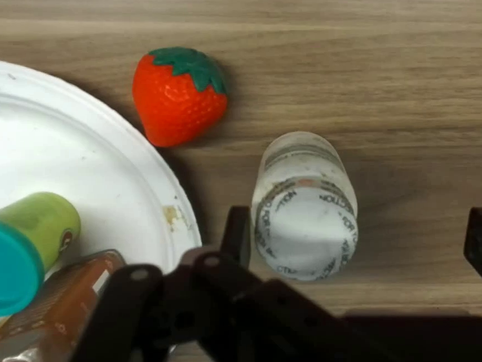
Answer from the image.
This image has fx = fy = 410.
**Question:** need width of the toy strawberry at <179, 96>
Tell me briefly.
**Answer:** Approximately 44 millimetres.

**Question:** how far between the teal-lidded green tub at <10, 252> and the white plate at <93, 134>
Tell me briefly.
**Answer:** 67 millimetres

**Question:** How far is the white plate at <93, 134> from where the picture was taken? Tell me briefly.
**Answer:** The white plate at <93, 134> sits about 214 millimetres away.

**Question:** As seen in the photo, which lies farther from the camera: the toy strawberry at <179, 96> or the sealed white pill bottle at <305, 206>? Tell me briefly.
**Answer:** the toy strawberry

